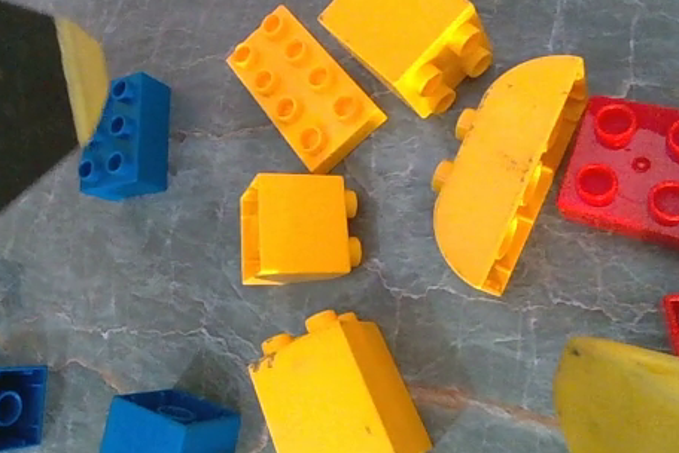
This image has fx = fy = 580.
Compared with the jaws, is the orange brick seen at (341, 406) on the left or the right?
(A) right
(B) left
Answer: (A) right
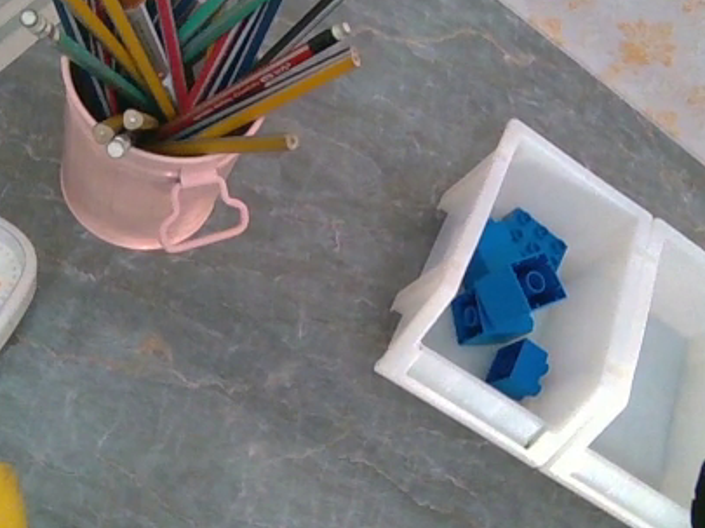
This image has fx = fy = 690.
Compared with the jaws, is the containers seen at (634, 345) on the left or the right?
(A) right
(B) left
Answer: (A) right
